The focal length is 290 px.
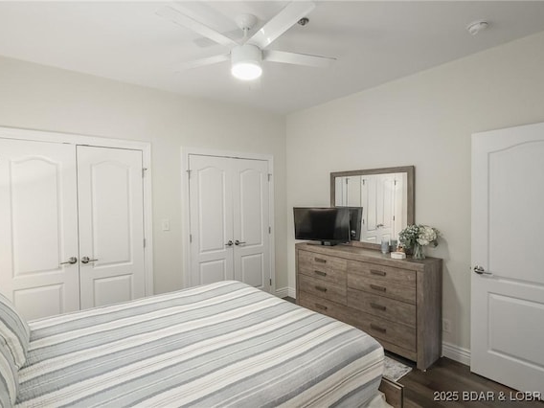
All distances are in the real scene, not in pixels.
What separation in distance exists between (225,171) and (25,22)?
224cm

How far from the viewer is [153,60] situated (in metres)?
2.48

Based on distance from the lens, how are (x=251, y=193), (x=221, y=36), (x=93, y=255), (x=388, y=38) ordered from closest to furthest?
1. (x=221, y=36)
2. (x=388, y=38)
3. (x=93, y=255)
4. (x=251, y=193)

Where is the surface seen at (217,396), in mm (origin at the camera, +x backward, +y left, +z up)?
(-1117, 213, -751)

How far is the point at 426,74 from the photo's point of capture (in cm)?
282

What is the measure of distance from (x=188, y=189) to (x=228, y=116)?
1101 mm

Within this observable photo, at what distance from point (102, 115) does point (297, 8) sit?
231 cm

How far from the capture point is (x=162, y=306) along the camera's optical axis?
6.75 feet

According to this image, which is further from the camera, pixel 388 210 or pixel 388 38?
pixel 388 210

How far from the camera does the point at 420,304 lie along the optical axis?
2.47 metres

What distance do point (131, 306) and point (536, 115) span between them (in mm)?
3338

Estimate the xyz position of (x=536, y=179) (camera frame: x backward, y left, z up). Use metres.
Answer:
(-2.16, -1.94, 0.18)

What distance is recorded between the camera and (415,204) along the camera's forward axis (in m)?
2.94

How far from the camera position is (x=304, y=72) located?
2.78 meters

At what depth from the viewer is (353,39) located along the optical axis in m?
2.20

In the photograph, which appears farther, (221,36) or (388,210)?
(388,210)

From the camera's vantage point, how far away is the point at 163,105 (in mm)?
3182

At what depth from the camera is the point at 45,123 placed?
253 centimetres

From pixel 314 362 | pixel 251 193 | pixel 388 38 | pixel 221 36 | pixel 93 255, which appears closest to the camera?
pixel 314 362

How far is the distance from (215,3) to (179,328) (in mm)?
1984

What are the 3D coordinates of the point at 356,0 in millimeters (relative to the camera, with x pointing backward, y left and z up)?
(-1754, -512, 1235)

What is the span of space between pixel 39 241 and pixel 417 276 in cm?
334

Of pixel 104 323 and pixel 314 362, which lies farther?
pixel 104 323
